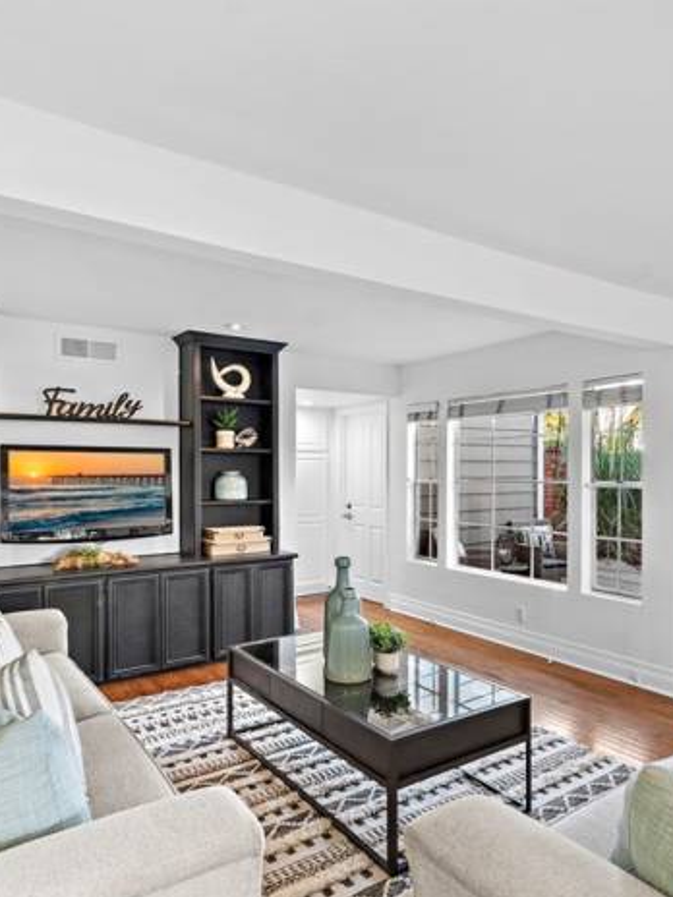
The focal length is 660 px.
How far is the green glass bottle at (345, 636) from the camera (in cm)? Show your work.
Opposite edges: (349, 587), (349, 686)
Actual size ≈ 39.3 cm
Apparent size = 686 − 587 = 99 px
Distance from the camera = focal length × actual size ÷ apparent size = 660 × 39.3 ÷ 99 = 262.0 cm
